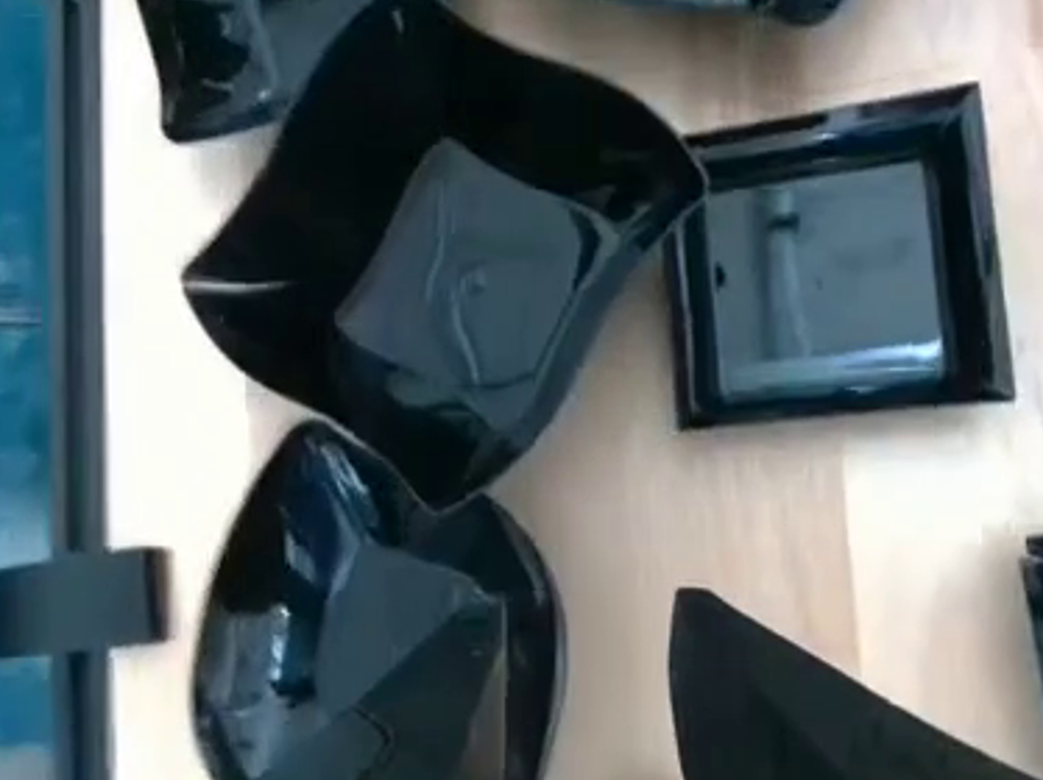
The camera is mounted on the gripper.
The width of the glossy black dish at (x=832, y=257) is 0.06 m.
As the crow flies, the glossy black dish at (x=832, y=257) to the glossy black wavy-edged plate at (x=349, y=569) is 0.13 m.
